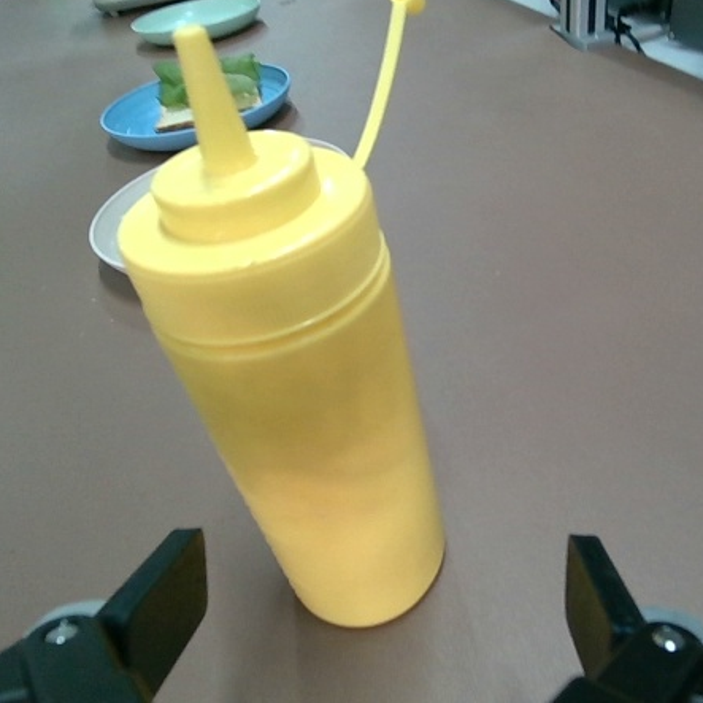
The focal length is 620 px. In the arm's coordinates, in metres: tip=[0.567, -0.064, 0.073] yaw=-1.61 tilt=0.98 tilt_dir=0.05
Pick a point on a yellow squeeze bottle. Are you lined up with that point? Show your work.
Yellow squeeze bottle: pixel (254, 246)
Where the gripper would land if it went straight down: (431, 662)
Offset right in the picture ≈ -0.016 m
Offset up in the picture ≈ 0.024 m
Picture right, in the arm's axes = (cos(yaw), sin(yaw)) = (cos(-1.61), sin(-1.61)) = (-0.039, -0.999)
Picture up, in the arm's axes = (-sin(yaw), cos(yaw)) = (0.999, -0.039)
Move = offset right × picture right + offset up × picture up = -0.016 × (-0.039, -0.999) + 0.024 × (0.999, -0.039) = (0.025, 0.015) m
Target = tip + move = (0.567, -0.064) + (0.025, 0.015) = (0.592, -0.049) m
Length of the move = √(0.025² + 0.015²) = 0.029 m
Lined up (within 0.02 m)? 0.029 ≥ 0.02, so no
